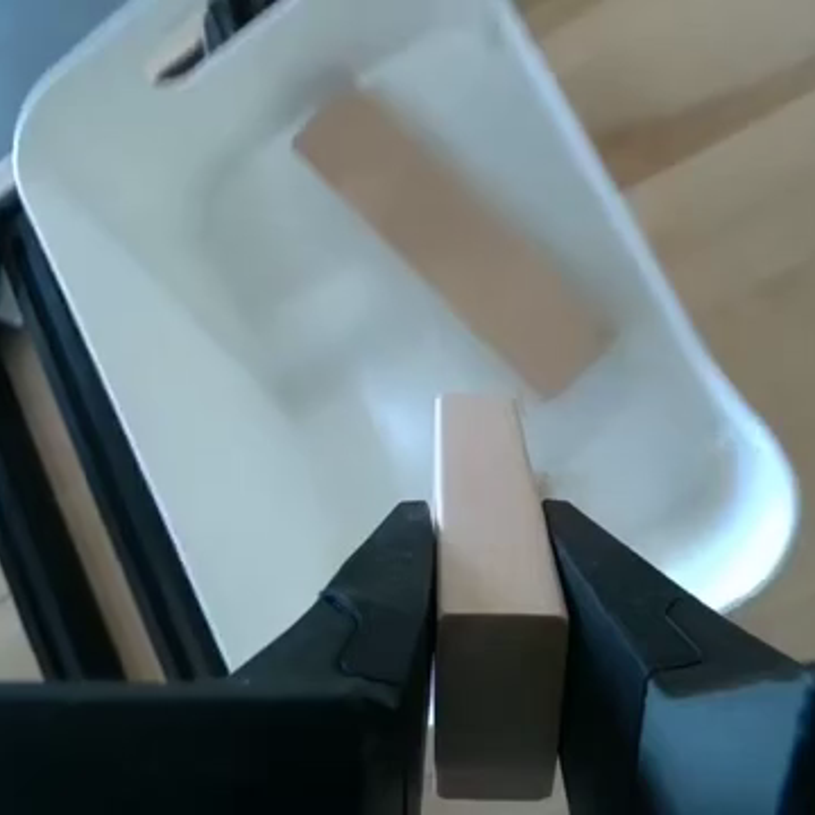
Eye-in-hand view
Q1. Judging by the image, how wide do you think the plain wood block located at x=485, y=268 is? Tell me briefly.
A1. Around 3.1 centimetres, I'd say.

Q2. Depth of the plain wood block located at x=485, y=268 from the viewer? Tell me briefly.
A2. 23.7 centimetres.

Q3. Roughly how long would you say the plain wood block located at x=485, y=268 is? Tell me briefly.
A3. Approximately 12.4 centimetres.

